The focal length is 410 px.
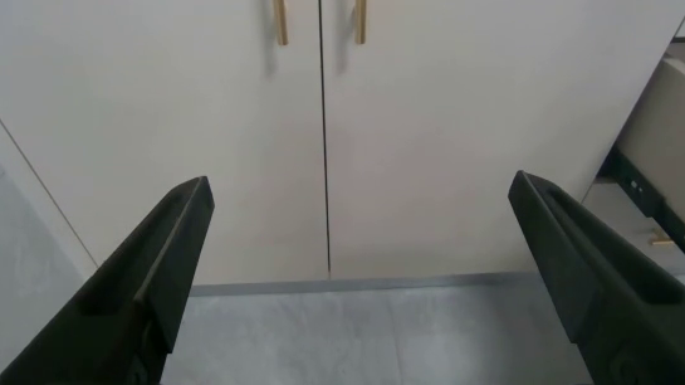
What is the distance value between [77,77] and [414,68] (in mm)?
394

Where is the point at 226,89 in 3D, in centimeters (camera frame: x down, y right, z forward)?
(-12.4, -14.0, 49.5)

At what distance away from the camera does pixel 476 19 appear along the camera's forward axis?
0.459 meters

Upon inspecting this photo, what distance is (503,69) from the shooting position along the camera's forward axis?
19.89 inches

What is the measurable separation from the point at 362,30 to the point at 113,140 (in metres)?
0.348

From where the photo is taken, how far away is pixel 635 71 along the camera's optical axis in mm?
520

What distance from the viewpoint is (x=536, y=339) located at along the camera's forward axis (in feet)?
2.712

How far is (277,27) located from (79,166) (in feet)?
1.120

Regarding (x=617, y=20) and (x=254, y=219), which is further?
(x=254, y=219)

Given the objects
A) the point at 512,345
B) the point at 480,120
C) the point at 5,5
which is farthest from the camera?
the point at 512,345

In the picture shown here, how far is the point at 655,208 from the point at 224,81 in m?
0.584

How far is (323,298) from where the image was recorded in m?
0.896

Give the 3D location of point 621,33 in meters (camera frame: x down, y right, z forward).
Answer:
(-0.186, 0.326, 0.483)

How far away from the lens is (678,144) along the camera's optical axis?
509 millimetres

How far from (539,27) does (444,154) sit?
0.195 metres

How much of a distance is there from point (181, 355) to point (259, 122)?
53.6cm

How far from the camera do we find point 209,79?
484 mm

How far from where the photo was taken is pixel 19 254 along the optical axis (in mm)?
564

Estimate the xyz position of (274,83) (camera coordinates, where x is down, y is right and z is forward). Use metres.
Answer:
(-0.131, -0.082, 0.495)

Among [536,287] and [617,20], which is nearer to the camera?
[617,20]

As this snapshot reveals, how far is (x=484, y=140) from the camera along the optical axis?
1.898 ft

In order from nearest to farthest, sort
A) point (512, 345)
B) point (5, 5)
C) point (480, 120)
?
point (5, 5)
point (480, 120)
point (512, 345)

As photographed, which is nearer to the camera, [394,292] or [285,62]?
[285,62]
